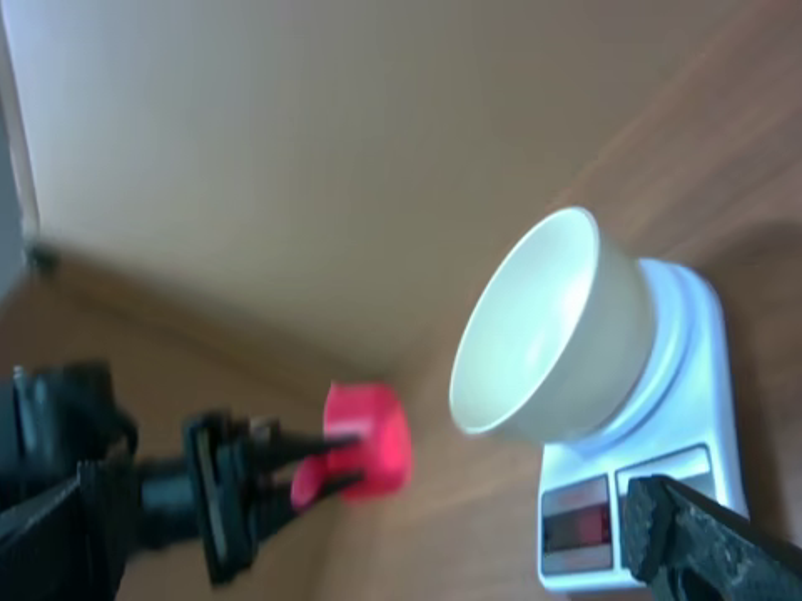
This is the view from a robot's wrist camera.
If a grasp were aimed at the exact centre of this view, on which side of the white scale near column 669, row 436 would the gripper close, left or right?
left
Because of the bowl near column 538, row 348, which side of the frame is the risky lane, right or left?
right
